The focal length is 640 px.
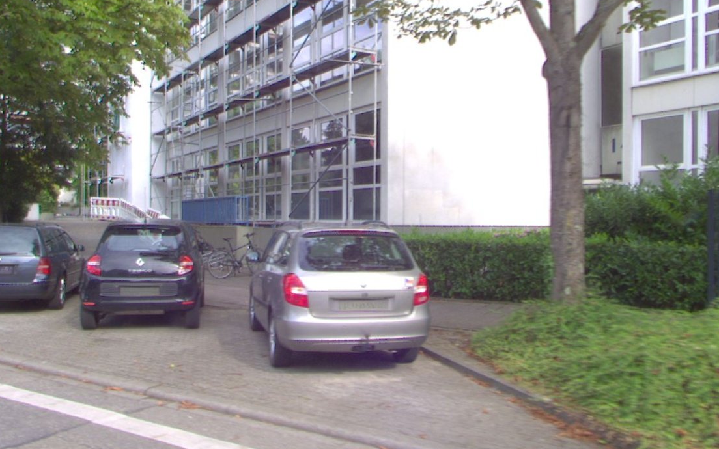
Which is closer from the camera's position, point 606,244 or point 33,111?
point 606,244

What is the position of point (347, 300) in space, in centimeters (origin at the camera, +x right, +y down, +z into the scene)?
(-12, 71, 618)

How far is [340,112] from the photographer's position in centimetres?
1733

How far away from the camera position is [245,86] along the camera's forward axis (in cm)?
2267

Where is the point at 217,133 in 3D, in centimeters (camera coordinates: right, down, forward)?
(-566, -351, 2529)

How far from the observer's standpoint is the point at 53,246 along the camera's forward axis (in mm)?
10524

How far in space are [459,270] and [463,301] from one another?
1.83ft

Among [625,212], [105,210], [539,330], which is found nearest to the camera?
[539,330]

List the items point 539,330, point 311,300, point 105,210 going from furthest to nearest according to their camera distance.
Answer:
1. point 105,210
2. point 539,330
3. point 311,300

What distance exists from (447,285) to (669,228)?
12.9 ft

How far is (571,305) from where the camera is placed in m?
6.89

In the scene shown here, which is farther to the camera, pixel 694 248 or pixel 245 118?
pixel 245 118

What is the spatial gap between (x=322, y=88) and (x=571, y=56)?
12.0 m

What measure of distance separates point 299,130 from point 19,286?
37.7 feet

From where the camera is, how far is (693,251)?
33.4 feet

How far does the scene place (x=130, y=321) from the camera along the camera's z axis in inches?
384

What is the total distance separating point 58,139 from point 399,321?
17868 millimetres

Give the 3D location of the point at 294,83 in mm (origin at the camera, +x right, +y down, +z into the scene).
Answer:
(-1940, -4042, 18927)

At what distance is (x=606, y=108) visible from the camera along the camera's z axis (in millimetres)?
21722

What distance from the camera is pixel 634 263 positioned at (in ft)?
34.3

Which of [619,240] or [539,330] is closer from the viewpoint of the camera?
[539,330]

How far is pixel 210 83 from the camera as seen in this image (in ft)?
86.2

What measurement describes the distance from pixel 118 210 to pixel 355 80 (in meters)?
16.6
